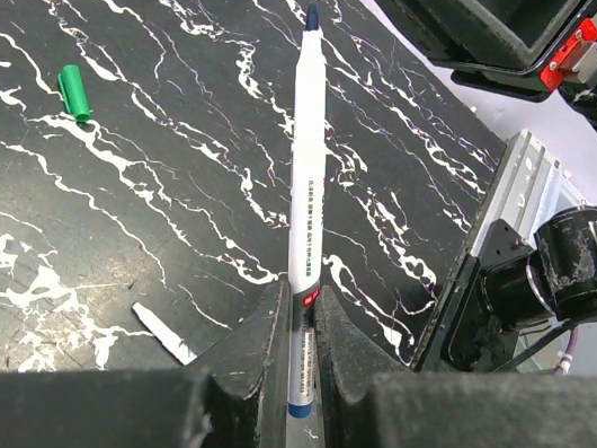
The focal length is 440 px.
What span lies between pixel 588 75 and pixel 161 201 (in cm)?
26.8

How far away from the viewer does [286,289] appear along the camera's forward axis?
5.37 inches

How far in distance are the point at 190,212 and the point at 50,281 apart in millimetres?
103

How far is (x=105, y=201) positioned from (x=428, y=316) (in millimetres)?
280

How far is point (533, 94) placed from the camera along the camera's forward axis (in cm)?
13.5

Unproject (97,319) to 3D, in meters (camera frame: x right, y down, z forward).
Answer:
(-0.122, 0.058, 0.267)

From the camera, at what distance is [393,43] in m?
0.55

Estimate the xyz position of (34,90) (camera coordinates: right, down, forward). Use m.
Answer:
(-0.183, -0.092, 0.311)

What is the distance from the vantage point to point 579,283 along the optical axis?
1.065 feet

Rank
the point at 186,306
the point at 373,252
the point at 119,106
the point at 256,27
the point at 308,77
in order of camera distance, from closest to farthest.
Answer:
the point at 308,77 < the point at 186,306 < the point at 119,106 < the point at 373,252 < the point at 256,27

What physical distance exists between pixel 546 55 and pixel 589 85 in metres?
0.01

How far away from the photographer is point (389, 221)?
0.42 meters

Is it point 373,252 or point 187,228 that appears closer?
point 187,228

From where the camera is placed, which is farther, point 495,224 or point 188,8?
point 495,224

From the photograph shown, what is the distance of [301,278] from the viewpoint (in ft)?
0.44

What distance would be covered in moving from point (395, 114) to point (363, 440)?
19.38 inches

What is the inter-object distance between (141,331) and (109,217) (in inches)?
3.14

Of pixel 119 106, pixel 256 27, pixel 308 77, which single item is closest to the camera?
pixel 308 77

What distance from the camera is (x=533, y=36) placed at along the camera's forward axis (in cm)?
12.2

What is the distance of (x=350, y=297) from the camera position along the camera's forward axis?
36.0cm

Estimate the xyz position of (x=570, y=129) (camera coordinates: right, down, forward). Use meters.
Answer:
(0.359, -0.125, 0.576)

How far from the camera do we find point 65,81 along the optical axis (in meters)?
0.32

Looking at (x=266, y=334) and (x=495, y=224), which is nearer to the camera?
(x=266, y=334)
